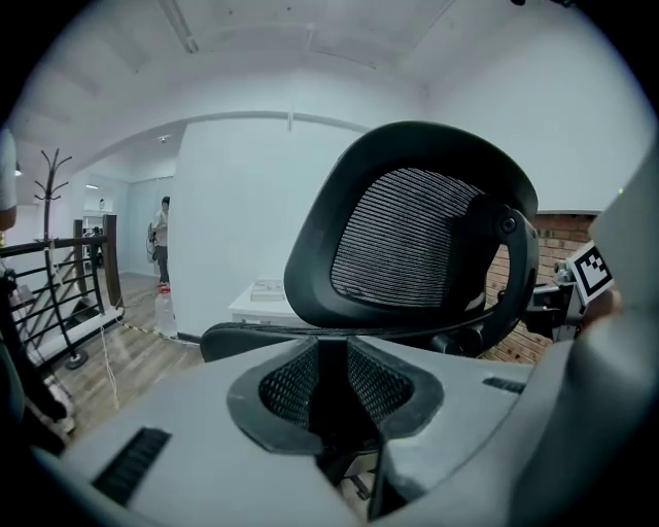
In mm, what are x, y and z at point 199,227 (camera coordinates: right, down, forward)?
(-1106, -284, 1062)

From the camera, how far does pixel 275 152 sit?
107.2 cm

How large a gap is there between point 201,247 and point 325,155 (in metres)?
1.30

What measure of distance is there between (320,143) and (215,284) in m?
1.50

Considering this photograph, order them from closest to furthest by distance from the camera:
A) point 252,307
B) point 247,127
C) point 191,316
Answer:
point 252,307, point 247,127, point 191,316

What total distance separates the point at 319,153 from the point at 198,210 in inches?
44.19

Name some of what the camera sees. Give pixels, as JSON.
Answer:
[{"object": "backrest", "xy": [413, 237]}]

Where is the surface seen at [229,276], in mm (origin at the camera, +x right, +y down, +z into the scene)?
(-866, 124, 1180)

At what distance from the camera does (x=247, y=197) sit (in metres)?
1.10

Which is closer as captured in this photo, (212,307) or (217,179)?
(217,179)

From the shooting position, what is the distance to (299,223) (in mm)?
1218

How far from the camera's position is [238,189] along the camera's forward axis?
42.32 inches

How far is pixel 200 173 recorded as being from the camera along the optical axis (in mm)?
976

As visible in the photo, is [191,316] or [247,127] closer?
[247,127]

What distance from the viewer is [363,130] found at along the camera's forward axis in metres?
1.16

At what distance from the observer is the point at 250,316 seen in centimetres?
65.8

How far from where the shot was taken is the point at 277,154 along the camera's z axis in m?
1.08

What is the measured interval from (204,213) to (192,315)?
973mm
